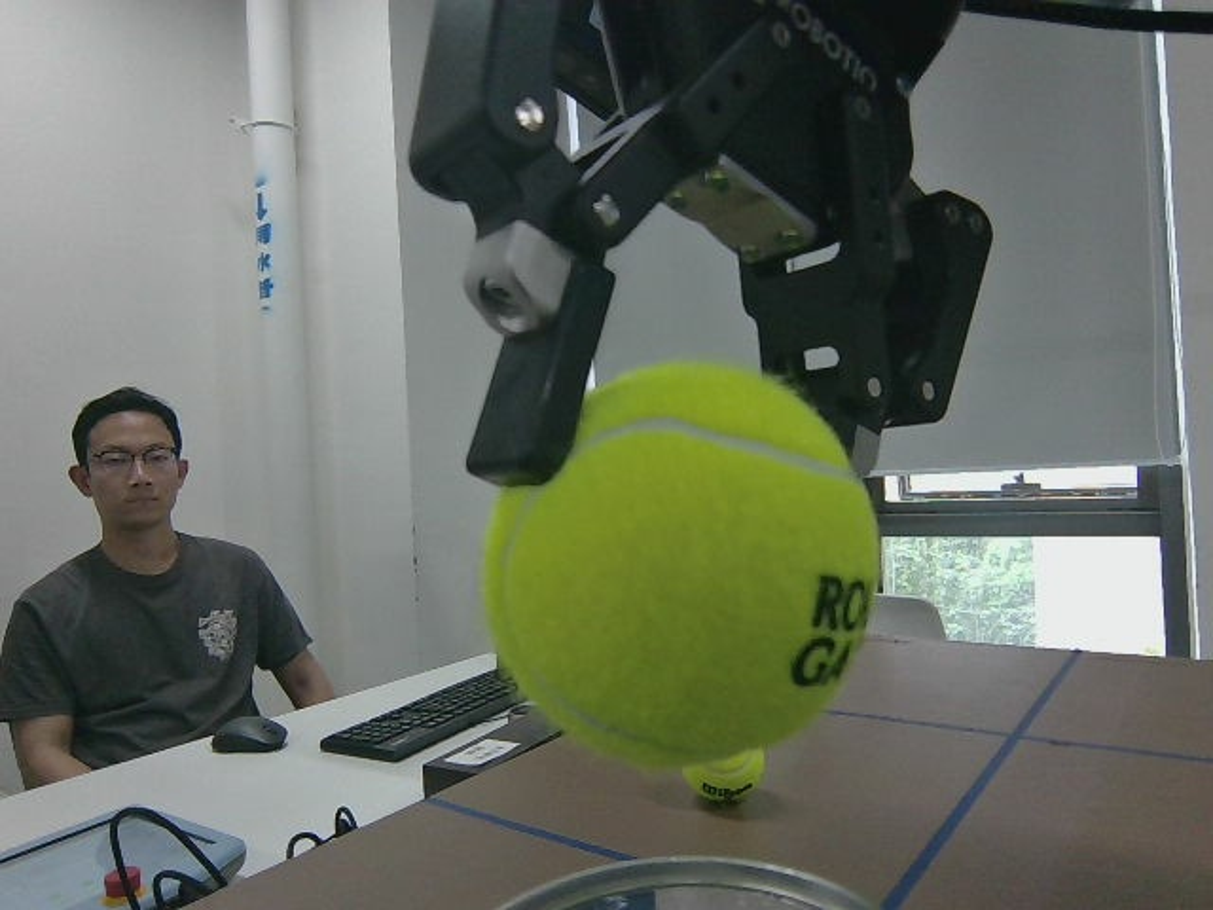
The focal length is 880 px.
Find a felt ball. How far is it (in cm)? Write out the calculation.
Position in the image: (679, 586)
Edge pixels: (554, 723), (821, 420)
Size in the image = sqrt((821 - 554)^2 + (723 - 420)^2) = 404 px
Real size: about 6.7 cm
Distance = focal length * real size / size in the image = 880 * 6.7 / 404 = 14.6 cm
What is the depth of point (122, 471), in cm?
153.4
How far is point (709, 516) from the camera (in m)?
0.14
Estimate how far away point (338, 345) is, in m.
2.45
